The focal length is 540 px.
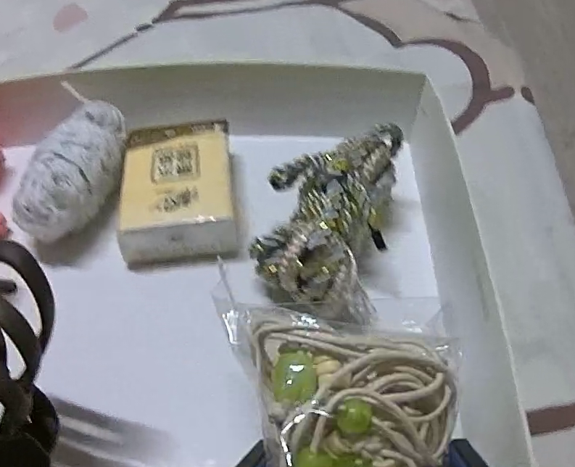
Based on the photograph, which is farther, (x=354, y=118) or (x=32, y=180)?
(x=354, y=118)

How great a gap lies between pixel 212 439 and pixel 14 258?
0.11 m

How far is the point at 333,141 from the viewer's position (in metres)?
0.31

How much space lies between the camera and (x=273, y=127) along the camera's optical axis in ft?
1.01

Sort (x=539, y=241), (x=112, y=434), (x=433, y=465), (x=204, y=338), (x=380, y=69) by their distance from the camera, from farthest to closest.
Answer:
(x=380, y=69) > (x=539, y=241) > (x=204, y=338) > (x=112, y=434) > (x=433, y=465)

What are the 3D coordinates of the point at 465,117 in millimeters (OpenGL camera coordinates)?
(105, 73, -312)

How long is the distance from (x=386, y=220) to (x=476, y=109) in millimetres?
101

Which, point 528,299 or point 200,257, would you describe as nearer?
point 528,299

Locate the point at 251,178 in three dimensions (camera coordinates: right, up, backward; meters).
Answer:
(-0.020, 0.030, -0.290)

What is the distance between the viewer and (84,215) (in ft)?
0.81

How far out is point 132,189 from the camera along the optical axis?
251 millimetres

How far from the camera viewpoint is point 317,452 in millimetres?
119

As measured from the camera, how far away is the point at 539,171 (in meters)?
0.28

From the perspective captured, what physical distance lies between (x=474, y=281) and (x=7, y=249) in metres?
0.17

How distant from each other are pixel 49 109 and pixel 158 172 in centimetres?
9.8

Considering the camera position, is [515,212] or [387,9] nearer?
[515,212]

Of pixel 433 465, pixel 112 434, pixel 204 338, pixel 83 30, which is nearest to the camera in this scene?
pixel 433 465

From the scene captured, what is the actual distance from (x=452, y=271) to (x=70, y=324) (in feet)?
0.58

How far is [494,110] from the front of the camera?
310 mm

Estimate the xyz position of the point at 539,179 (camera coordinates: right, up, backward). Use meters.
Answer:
(0.140, 0.034, -0.281)

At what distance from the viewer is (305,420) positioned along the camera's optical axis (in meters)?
0.12

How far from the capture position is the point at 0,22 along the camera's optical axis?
40.4 centimetres

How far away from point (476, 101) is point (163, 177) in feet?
0.64
